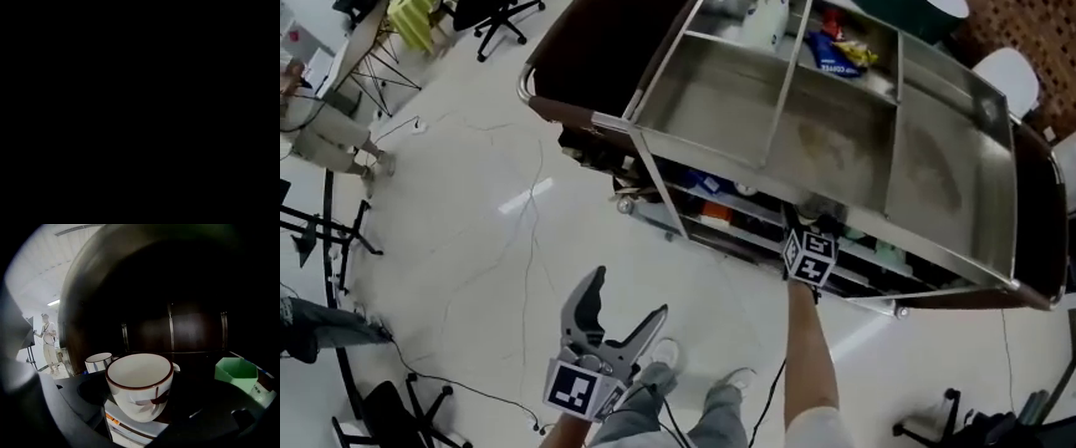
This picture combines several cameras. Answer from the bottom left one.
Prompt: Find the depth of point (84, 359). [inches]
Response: 10.0 inches

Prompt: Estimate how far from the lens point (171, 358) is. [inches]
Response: 13.0 inches

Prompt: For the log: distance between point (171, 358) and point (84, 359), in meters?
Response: 0.447 meters

